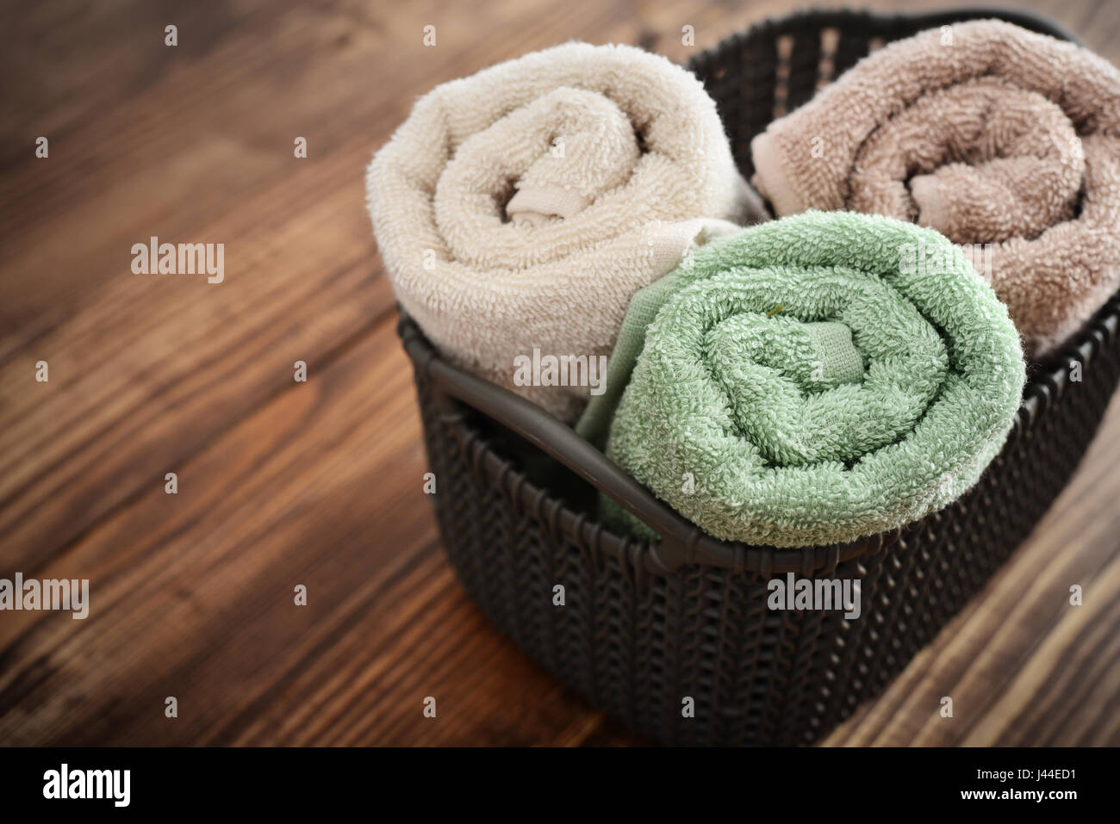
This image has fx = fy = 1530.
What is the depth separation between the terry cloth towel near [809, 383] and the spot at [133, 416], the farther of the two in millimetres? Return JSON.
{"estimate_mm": 201}
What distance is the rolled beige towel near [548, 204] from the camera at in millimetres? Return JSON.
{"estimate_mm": 440}
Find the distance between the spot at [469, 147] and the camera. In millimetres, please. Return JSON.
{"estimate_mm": 458}
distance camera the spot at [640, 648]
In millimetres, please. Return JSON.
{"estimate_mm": 475}
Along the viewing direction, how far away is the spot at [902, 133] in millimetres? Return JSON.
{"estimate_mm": 466}
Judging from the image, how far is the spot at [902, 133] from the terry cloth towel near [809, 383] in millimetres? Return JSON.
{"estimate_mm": 105}
